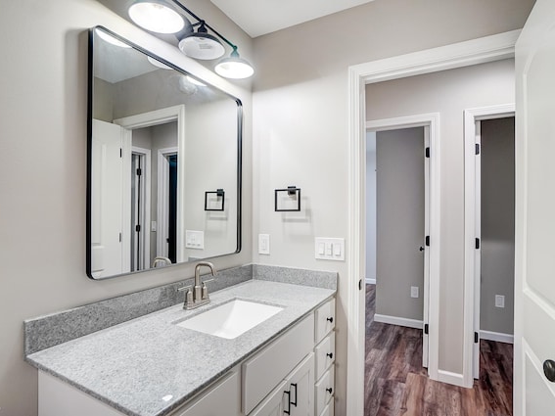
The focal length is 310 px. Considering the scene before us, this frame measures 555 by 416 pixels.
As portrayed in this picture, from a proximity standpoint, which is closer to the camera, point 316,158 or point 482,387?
point 316,158

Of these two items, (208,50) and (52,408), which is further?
(208,50)

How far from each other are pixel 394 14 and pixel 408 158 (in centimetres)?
206

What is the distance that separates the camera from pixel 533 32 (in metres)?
1.12

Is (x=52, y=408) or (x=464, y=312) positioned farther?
(x=464, y=312)

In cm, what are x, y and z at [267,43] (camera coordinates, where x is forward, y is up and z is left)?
(202, 108, 6)

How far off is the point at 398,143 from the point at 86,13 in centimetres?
315

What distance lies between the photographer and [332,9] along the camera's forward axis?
1768 mm

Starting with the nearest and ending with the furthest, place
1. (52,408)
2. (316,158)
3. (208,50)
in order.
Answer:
(52,408) → (208,50) → (316,158)

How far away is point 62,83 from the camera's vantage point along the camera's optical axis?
107 centimetres

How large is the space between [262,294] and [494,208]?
2790 millimetres

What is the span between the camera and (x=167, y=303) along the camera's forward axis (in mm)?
1441

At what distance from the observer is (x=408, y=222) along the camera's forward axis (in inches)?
138

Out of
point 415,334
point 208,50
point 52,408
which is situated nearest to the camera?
point 52,408

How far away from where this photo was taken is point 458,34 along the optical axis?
4.99 feet

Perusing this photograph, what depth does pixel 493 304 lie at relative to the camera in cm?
316

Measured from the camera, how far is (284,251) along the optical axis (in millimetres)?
1949

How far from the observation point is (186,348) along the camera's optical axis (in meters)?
1.01

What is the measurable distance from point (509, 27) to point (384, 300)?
2.97m

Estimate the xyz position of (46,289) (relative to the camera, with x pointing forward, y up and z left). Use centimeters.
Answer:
(102, -27, 77)

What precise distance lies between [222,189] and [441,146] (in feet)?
5.86

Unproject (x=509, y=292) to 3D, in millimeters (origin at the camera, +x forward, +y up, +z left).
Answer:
(3087, -831, -2290)

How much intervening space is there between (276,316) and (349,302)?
60 cm
